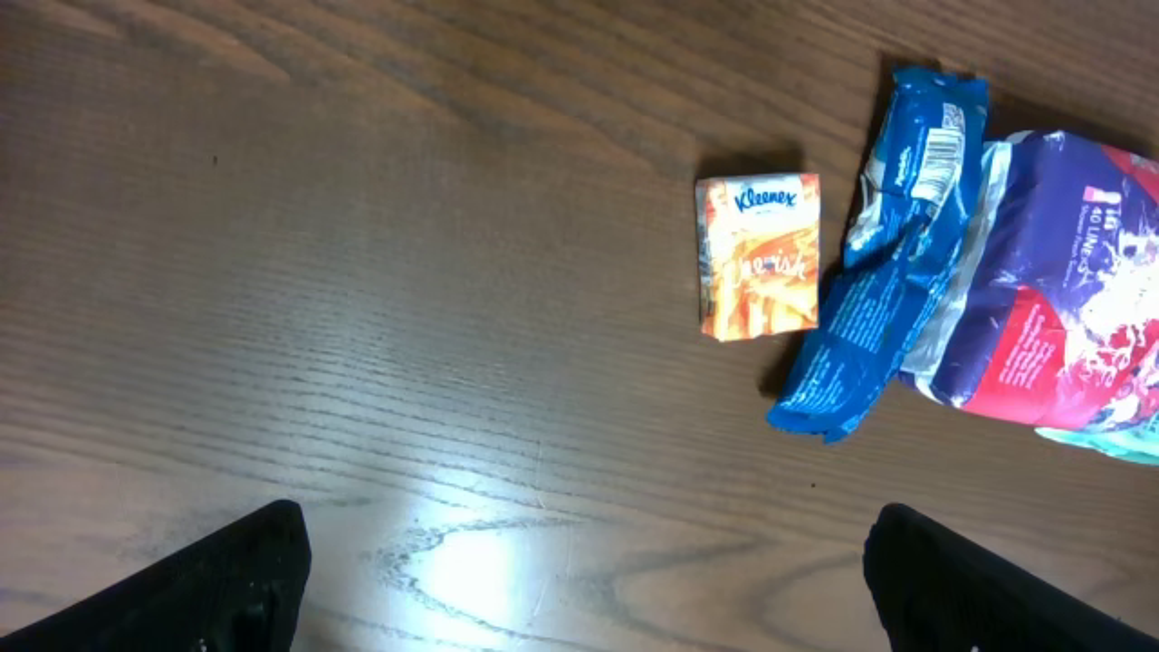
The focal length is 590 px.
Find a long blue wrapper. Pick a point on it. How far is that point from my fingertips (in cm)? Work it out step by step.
Where the fingertips would meet: pixel (578, 535), depth ~ 9.5 cm
Long blue wrapper: pixel (924, 169), depth ~ 26.9 cm
Ahead = object depth - fingertip depth = 26.9 - 9.5 = 17.4 cm
Right of the fingertips ~ 15.7 cm
Down from the fingertips ~ -10.6 cm
Total distance = sqrt(ahead**2 + right**2 + down**2) = sqrt(17.4**2 + 15.7**2 + (-10.6)**2) = 25.7 cm
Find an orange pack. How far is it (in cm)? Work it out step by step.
Location: (757, 210)
Edges: (756, 177), (763, 334)
Apparent size = sqrt((763 - 756)**2 + (334 - 177)**2) = 157 px
Real size ~ 7.2 cm
Distance from the camera = focal length * real size / apparent size = 590 * 7.2 / 157 = 27.1 cm
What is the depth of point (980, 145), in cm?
27.0
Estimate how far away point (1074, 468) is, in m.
0.371
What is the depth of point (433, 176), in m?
0.260
